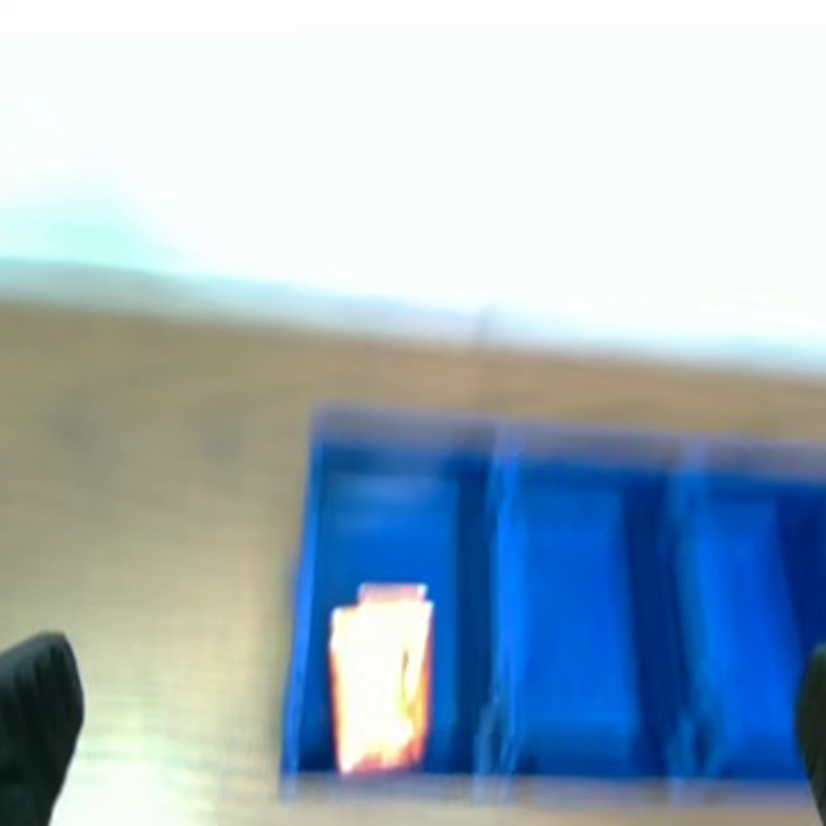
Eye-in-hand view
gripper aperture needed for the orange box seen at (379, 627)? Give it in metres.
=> 0.049 metres.
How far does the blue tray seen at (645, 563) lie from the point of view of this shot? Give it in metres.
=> 0.407 metres.
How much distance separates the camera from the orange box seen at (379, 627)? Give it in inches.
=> 14.7 inches.
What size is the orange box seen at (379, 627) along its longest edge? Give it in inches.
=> 3.9 inches.
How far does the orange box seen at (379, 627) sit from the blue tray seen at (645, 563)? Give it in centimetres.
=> 15.0 centimetres.
